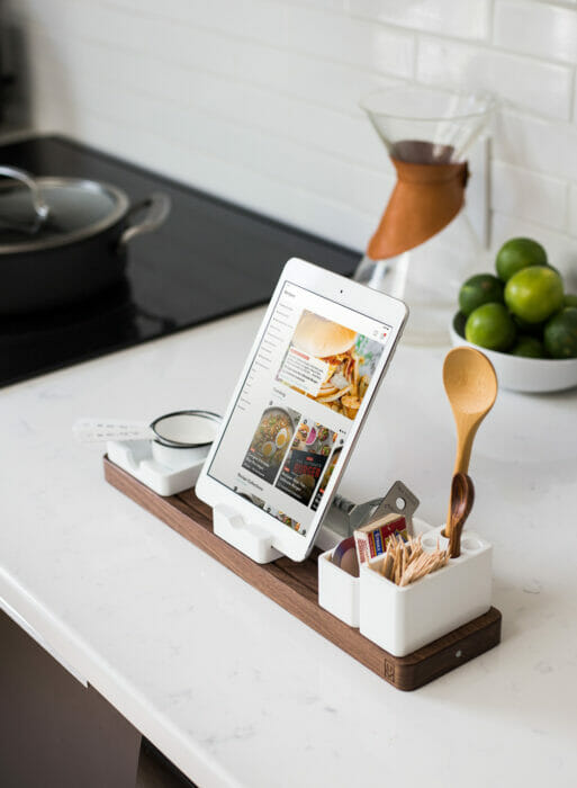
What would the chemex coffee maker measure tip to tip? 23.9 cm
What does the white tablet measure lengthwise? 18.5 cm
